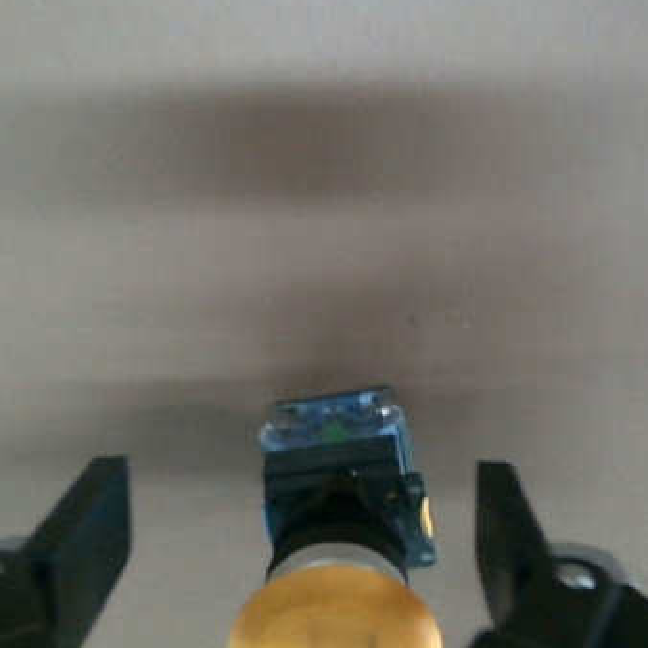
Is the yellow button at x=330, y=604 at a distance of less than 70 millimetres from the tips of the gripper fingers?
yes
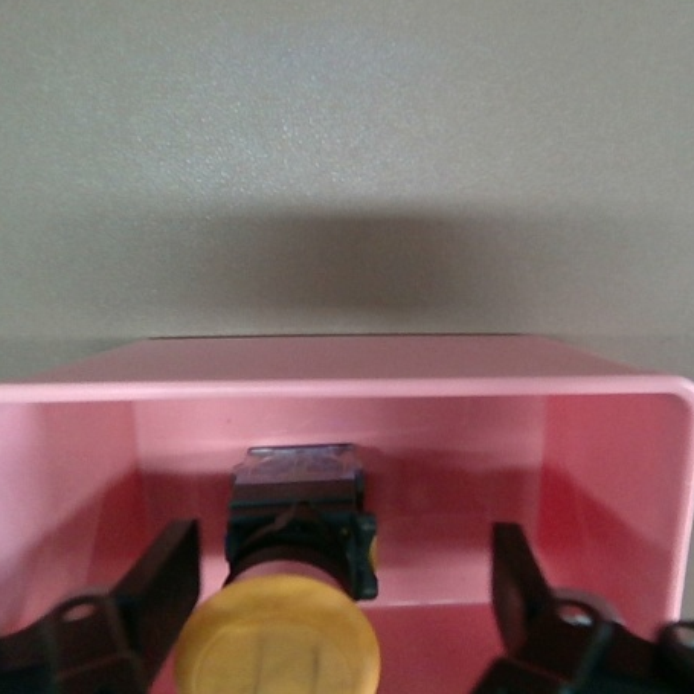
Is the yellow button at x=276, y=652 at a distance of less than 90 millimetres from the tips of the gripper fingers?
yes
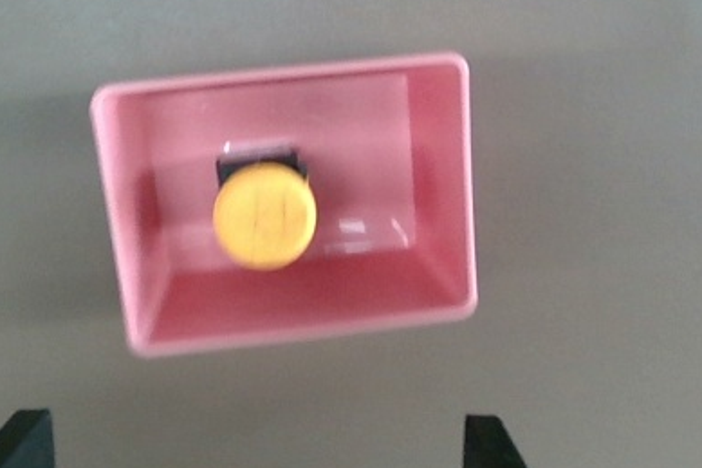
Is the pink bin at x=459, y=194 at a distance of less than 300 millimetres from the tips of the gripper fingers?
yes
